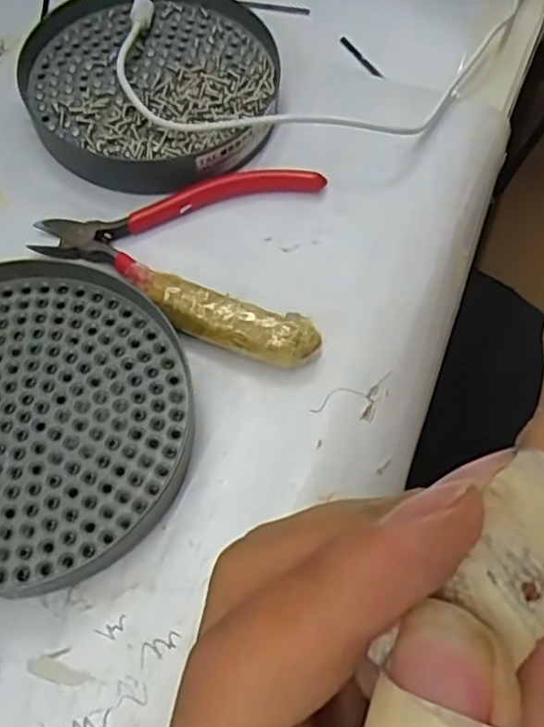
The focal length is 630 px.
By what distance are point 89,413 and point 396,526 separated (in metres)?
0.15

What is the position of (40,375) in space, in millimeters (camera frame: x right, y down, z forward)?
(-82, 4, 222)

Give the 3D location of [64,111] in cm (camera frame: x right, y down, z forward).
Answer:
(-9.1, -11.1, 27.5)

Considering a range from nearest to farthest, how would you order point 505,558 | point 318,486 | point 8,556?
point 505,558
point 8,556
point 318,486

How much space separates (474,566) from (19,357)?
18.5 centimetres

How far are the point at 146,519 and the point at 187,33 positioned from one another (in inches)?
9.09

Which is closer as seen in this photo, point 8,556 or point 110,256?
point 8,556

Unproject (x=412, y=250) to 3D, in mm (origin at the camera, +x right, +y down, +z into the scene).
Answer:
(59, -48, 263)

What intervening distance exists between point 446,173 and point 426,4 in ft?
0.39

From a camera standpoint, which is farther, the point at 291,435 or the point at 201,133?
the point at 201,133

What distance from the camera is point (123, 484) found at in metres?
0.21

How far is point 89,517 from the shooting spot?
201 mm

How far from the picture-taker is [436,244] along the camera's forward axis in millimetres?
267

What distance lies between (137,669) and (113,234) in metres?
0.16

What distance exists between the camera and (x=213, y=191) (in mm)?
265

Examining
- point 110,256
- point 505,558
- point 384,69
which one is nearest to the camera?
point 505,558

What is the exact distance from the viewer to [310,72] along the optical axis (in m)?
0.31

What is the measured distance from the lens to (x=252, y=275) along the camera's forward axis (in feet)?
0.83

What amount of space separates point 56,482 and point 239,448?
0.203 feet

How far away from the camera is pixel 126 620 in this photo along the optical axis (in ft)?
0.65

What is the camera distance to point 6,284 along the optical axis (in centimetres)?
23.7

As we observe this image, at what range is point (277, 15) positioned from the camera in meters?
0.32

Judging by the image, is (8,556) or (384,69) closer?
(8,556)
